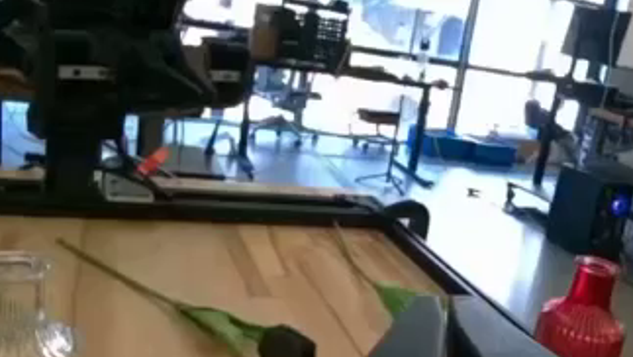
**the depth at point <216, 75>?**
Around 61.5 centimetres.

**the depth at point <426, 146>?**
Around 527.7 centimetres.

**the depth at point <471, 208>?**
Around 417.0 centimetres.

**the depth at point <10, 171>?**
Around 81.0 centimetres.

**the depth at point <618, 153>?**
Around 381.2 centimetres.

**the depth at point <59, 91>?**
Around 54.7 centimetres.

